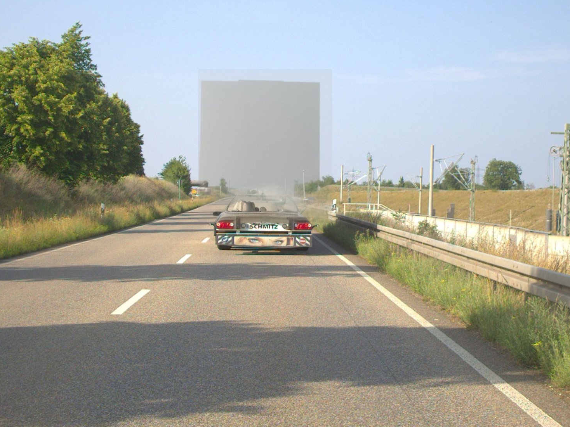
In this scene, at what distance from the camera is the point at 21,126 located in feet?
199

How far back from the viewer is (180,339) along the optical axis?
13713mm

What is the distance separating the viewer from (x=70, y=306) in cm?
1728

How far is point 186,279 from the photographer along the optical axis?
75.3 feet

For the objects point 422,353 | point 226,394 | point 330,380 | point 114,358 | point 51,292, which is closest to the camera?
point 226,394

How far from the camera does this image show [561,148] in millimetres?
71355

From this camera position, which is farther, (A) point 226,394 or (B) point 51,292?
(B) point 51,292

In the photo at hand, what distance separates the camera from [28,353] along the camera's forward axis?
1232cm

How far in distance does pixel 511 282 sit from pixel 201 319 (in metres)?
3.76

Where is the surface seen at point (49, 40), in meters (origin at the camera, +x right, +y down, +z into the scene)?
(-11.05, -8.06, 62.43)

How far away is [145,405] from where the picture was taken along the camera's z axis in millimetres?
9582

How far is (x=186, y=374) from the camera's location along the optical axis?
11.1 m

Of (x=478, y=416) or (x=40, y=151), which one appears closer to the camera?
(x=478, y=416)

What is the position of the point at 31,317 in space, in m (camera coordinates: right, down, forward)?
(-3.04, 1.24, 15.97)

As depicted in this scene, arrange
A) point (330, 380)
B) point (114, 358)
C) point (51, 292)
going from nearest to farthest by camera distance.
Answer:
point (330, 380), point (114, 358), point (51, 292)

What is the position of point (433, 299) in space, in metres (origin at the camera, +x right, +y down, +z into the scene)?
(2.13, 1.23, 19.10)

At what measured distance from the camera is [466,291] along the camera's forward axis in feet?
57.0

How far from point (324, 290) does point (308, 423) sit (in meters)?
12.0

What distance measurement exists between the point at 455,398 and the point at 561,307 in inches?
156

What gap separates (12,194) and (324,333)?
39393 millimetres

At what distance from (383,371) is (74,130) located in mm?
51082

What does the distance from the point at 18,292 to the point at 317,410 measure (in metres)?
11.3

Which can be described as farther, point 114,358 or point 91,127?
point 91,127
